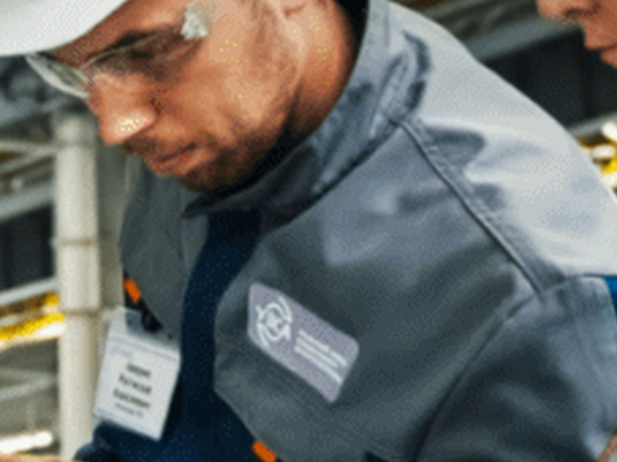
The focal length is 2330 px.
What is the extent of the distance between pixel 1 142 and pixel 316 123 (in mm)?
19652

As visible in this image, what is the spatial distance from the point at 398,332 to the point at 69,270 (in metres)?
18.8

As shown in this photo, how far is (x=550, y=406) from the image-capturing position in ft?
7.68

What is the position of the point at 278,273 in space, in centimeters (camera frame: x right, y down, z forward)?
(-3, 5, 264)

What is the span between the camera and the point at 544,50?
2130 cm

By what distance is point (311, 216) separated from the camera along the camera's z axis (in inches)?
103

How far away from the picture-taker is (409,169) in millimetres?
2617

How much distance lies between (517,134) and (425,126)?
105 mm

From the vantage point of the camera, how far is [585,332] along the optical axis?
2.37m

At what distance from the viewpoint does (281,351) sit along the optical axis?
8.50 ft

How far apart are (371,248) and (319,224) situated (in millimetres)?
86

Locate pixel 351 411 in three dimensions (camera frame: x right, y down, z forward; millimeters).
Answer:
(46, 194, 2518)

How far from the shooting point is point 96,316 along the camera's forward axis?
69.1 ft

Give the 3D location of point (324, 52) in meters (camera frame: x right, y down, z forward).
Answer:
(0.02, -0.22, 2.83)

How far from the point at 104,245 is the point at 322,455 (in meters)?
18.7

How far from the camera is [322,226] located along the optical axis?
8.56 ft

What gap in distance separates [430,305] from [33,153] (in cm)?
2391

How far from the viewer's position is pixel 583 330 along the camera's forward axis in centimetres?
237
